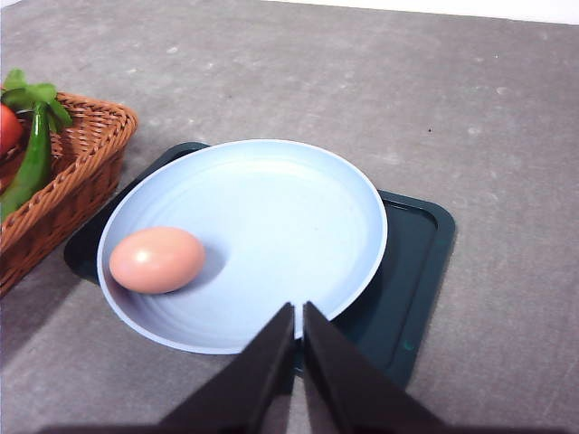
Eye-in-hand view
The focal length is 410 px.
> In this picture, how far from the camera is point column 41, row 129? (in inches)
about 14.0 inches
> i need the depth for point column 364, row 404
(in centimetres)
about 7.1 centimetres
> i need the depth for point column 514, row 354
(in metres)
about 0.241 metres
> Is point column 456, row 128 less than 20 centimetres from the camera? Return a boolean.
false
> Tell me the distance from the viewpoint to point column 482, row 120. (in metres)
about 0.401 metres
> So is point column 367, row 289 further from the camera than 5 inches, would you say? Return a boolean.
true
